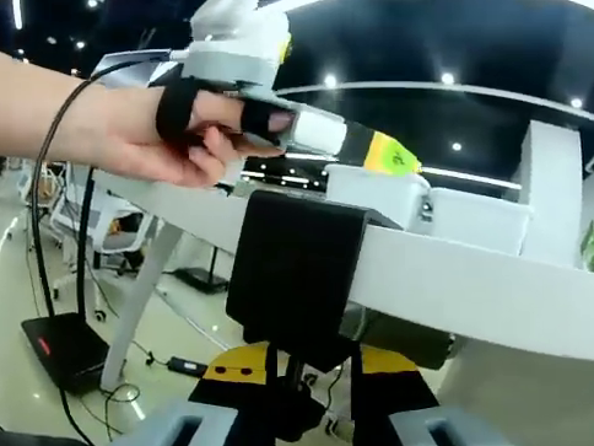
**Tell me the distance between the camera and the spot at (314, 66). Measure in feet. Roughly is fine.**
10

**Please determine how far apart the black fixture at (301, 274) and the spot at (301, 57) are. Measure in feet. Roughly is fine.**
12

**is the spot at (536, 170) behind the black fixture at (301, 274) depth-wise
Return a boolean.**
true

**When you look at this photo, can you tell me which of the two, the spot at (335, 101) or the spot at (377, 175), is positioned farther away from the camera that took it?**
spot at (335, 101)

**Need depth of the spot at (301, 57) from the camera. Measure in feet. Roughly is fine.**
10

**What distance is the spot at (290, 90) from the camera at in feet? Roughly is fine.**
12

